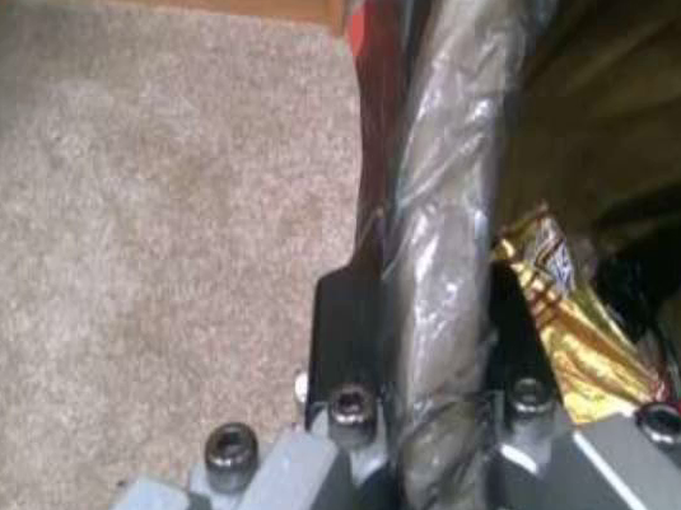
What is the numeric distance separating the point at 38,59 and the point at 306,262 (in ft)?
1.080

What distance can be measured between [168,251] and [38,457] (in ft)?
0.497

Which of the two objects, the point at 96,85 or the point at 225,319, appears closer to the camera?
the point at 225,319

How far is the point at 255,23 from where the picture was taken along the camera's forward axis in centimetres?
66.7

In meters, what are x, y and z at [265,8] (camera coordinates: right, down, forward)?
(-0.082, -0.199, 0.665)

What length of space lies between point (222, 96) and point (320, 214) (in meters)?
0.149

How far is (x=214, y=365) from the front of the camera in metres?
0.462

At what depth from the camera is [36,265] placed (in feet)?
1.633

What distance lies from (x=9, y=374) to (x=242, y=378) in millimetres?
167

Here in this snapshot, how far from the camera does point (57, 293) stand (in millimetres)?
485

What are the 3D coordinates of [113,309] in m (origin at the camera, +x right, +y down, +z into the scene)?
(-0.175, 0.032, 0.481)

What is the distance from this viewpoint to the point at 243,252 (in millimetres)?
514

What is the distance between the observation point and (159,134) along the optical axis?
576mm

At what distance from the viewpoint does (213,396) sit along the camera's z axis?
0.450 meters

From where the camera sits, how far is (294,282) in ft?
1.652

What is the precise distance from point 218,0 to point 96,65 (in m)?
0.137

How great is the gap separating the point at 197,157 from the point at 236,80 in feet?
0.288

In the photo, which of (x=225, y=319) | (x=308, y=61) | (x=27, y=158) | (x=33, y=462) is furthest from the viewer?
(x=308, y=61)

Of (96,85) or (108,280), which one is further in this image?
(96,85)

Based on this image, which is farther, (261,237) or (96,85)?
(96,85)

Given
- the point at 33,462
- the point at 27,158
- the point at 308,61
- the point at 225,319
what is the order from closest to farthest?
the point at 33,462 → the point at 225,319 → the point at 27,158 → the point at 308,61

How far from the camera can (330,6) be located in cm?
65.2

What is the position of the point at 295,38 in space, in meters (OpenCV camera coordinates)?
(-0.048, -0.172, 0.655)
